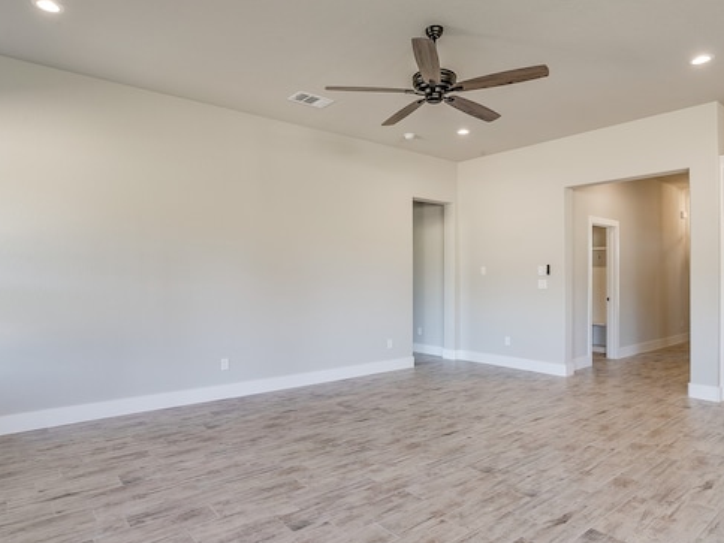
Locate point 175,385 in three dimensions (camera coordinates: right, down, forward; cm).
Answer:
(-190, 116, 451)

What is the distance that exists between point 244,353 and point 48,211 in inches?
89.6

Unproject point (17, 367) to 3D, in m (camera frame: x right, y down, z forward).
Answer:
(-2.92, 0.82, 3.78)

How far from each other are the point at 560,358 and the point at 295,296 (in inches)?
143

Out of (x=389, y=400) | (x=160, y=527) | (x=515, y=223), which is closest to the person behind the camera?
(x=160, y=527)

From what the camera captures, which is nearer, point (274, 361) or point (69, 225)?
point (69, 225)

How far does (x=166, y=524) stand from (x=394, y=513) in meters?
1.24

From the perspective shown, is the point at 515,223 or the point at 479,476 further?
the point at 515,223

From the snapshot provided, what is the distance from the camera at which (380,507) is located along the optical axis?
8.28 feet

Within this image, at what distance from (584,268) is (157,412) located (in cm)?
584

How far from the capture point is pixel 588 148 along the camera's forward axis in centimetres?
564

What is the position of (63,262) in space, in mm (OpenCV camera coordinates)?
(-2656, -75, 3995)

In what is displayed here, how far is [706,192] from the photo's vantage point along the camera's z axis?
4.71 metres

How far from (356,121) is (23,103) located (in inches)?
125

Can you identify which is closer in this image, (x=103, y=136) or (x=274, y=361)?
(x=103, y=136)

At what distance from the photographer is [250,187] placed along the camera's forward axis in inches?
199

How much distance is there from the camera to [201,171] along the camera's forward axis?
15.5 ft

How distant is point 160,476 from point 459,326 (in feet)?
16.9

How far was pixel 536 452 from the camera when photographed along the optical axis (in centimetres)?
330

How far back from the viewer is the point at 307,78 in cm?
414

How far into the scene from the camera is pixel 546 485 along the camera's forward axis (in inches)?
109

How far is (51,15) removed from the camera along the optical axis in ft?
10.4

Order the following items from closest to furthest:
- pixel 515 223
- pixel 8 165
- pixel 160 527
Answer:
1. pixel 160 527
2. pixel 8 165
3. pixel 515 223
